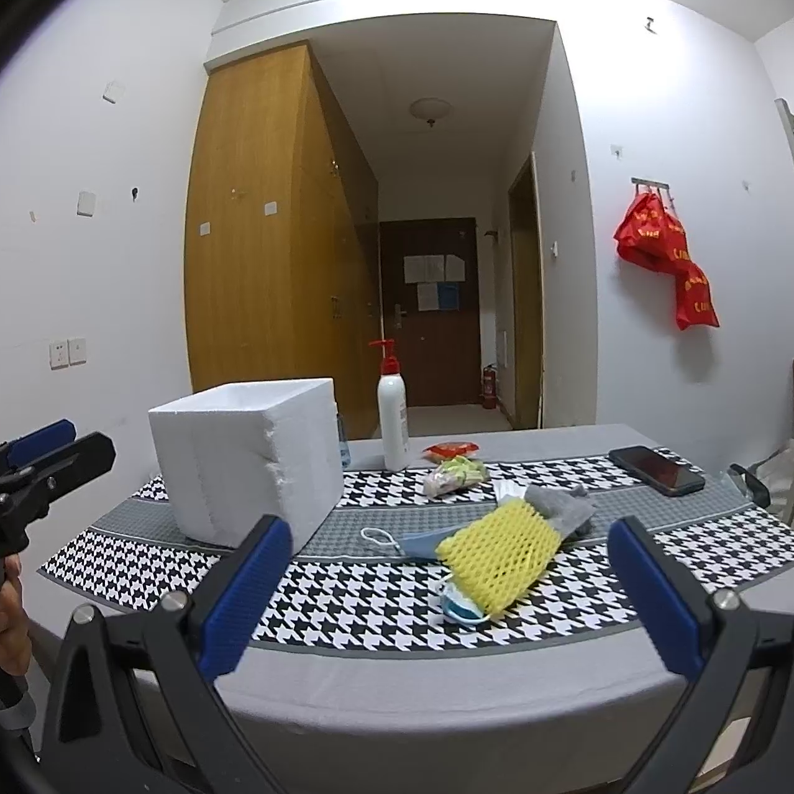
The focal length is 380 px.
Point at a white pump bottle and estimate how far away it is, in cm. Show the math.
Position in the image: (394, 422)
Edges: (385, 339), (399, 470)
Size in pixels = √((399 - 385)² + (470 - 339)²) = 132 px
Actual size ≈ 20.0 cm
Distance from the camera = focal length · actual size / size in pixels = 380 · 20.0 / 132 = 57.6 cm
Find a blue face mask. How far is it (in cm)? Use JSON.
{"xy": [414, 543], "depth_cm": 35.0}
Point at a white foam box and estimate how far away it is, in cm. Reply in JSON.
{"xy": [250, 465], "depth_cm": 32.9}
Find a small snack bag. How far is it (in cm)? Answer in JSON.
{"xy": [455, 474], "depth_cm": 49.5}
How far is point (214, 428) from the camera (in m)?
0.324
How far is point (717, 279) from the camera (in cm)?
138.7
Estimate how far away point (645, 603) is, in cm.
8.0
